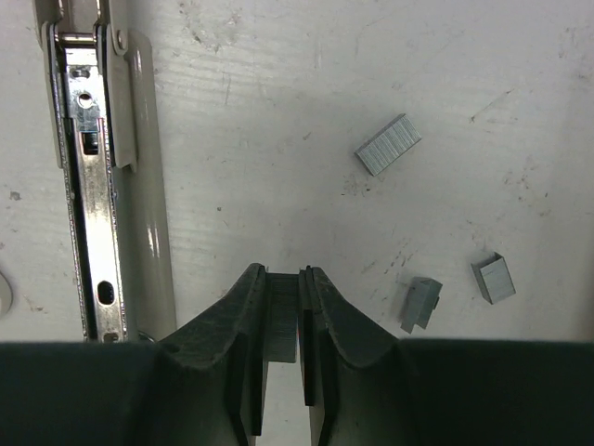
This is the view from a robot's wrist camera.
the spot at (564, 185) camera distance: 7.2 in
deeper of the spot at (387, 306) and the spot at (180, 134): the spot at (387, 306)
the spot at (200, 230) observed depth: 6.7 in
